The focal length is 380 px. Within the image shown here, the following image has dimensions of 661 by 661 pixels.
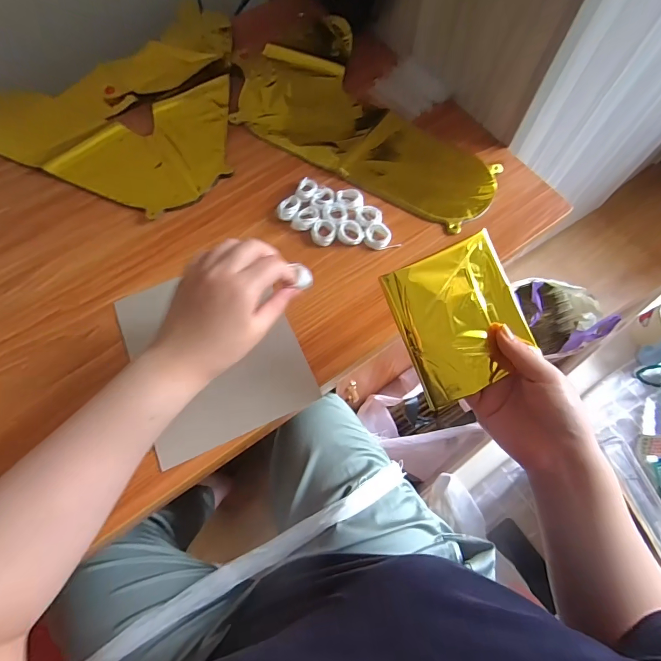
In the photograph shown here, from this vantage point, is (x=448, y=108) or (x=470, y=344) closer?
(x=470, y=344)

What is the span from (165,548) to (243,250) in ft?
1.791

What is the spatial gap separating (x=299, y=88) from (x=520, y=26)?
27.5 centimetres

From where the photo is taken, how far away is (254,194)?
469 mm

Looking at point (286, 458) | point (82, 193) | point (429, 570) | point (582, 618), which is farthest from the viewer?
point (286, 458)

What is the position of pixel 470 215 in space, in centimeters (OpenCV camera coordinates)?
(16.6, -13.5, 45.5)

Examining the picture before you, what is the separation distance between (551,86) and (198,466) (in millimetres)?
557

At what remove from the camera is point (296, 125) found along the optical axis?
51.7cm

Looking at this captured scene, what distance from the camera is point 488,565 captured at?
0.507 m

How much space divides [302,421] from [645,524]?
0.593 meters

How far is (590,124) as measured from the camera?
627mm

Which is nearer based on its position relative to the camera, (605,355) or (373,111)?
(373,111)

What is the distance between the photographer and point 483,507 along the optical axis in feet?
2.094

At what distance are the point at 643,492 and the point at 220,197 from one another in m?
0.783

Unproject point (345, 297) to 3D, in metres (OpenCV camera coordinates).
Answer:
(0.016, -0.036, 0.423)

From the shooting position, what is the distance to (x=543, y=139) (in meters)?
0.556

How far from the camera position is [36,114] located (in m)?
0.505

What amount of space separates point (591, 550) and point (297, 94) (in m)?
0.608

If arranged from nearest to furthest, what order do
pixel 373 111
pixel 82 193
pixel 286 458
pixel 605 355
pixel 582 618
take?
pixel 582 618 → pixel 82 193 → pixel 373 111 → pixel 286 458 → pixel 605 355

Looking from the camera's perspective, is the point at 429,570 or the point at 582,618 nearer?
the point at 429,570

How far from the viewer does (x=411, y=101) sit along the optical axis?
1.695ft

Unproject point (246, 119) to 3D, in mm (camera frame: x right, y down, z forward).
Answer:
(-113, -282, 513)

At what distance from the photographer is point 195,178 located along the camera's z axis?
472mm
